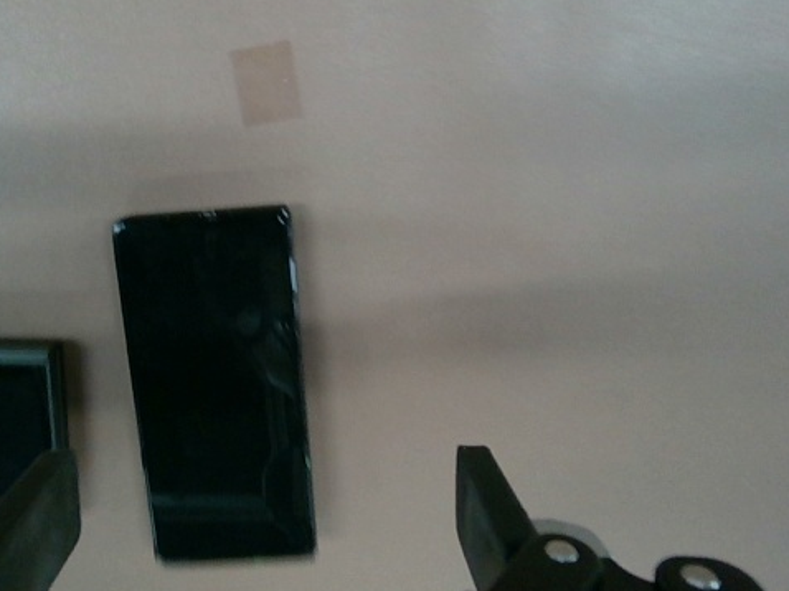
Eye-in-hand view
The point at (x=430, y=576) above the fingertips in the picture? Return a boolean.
False.

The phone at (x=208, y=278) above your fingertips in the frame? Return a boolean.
True.

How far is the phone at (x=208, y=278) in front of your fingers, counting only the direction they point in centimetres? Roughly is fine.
It's 9 centimetres.

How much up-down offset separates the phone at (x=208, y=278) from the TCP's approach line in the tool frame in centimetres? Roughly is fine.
A correction of 3 centimetres up.

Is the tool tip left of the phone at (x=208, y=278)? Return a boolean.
False

